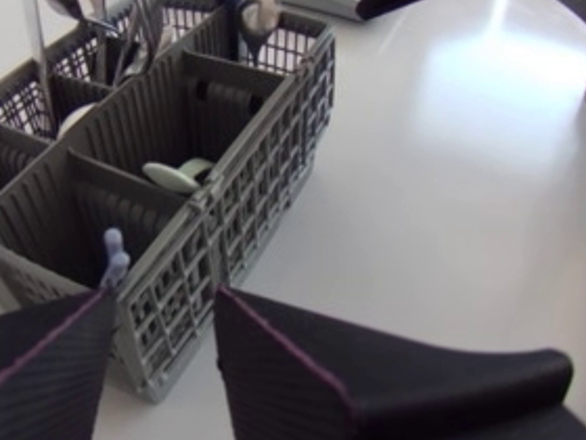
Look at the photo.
Input: Need to know the nearer one: point column 9, row 338 or point column 499, row 239.
Output: point column 9, row 338
Input: Order point column 204, row 334 and point column 436, row 281 by distance to the camera: which is closest?
Output: point column 204, row 334
Input: Which one's further back, point column 325, row 141 or point column 413, row 330?
Output: point column 325, row 141
Input: Any idea how far point column 325, row 141 is from point column 204, row 334, in metres?
Output: 0.200 metres
Input: Please verify whether the lens is less than 0.5 metres from point column 329, row 202. Reply YES or NO.
Output: YES
